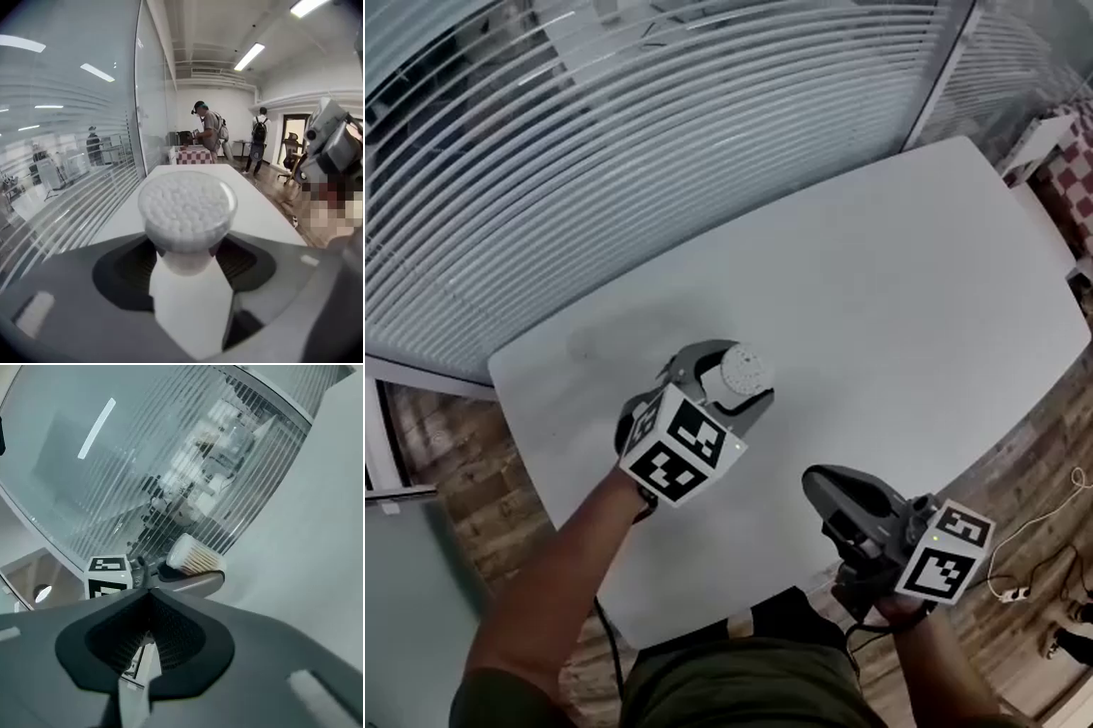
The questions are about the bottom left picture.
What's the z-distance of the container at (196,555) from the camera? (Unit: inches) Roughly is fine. About 8 inches
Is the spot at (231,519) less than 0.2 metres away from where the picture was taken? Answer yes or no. No
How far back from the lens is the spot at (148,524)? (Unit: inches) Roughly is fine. About 21 inches
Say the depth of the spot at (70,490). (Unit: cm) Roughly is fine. About 48 centimetres
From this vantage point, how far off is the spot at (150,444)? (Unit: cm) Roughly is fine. About 42 centimetres
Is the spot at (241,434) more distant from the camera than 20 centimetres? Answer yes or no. Yes
